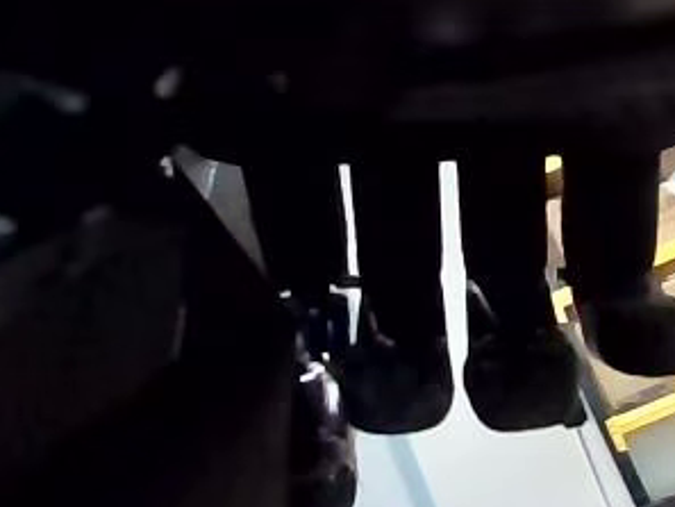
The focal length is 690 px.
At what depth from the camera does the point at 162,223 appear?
2.51 inches

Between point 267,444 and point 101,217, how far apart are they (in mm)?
29

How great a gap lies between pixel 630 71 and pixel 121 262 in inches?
1.81

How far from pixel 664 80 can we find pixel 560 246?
6.4 cm

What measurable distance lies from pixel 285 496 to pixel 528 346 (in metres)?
0.051

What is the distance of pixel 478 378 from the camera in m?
0.111

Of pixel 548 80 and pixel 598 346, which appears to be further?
pixel 598 346

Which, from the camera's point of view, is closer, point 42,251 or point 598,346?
point 42,251

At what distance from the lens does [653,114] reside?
6.2 centimetres

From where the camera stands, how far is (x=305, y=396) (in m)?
0.098

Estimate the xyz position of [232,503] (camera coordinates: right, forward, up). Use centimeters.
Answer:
(-1.0, 6.8, -2.5)

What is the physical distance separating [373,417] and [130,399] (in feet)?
0.162

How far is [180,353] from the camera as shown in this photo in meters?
0.069

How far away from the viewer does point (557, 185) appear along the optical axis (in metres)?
0.113

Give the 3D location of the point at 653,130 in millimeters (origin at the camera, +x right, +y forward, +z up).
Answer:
(31, 66, 12)

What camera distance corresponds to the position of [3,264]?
0.055 metres

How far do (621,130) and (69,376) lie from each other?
0.055m

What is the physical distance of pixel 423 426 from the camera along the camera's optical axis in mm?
106

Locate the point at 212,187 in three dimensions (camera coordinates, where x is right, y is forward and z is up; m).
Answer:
(-0.017, 0.101, 0.009)

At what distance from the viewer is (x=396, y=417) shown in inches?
4.13
